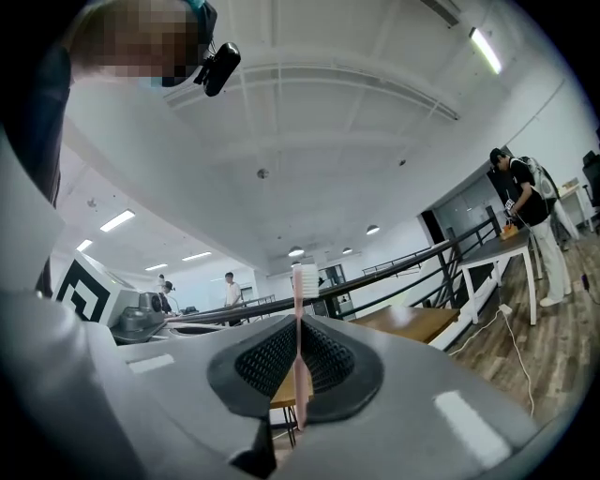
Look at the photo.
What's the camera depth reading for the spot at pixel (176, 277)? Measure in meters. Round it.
4.9
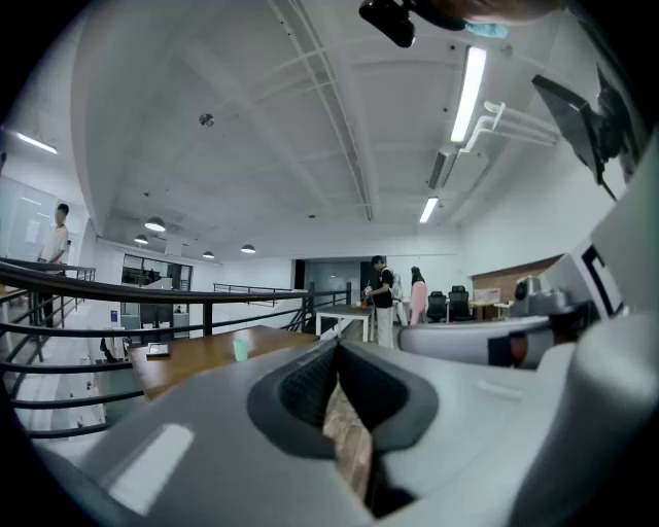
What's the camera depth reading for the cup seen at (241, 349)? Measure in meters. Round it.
0.6
